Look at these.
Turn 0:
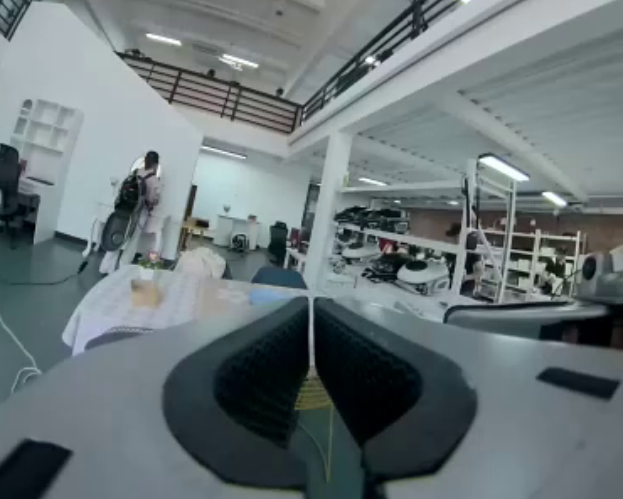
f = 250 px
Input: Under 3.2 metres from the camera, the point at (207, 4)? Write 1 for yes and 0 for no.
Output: 0
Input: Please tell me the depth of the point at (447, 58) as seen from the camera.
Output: 1.37 metres
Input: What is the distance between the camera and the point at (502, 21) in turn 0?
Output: 0.92 metres
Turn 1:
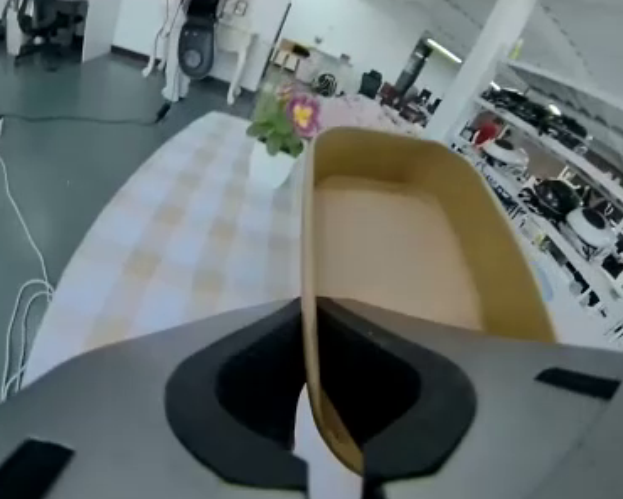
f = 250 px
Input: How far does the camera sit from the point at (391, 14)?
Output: 3.35 metres
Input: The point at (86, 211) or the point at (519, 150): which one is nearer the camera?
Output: the point at (86, 211)
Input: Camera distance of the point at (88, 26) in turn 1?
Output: 1.27 metres
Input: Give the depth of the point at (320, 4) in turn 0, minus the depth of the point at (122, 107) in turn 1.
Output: 2.69 metres
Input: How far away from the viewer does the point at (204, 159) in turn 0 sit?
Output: 5.34 metres
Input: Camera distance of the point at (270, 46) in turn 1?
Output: 2.05 metres
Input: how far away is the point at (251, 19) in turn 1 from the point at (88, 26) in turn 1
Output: 1.66 metres
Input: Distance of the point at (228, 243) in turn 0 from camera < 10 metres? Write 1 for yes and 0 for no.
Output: 1
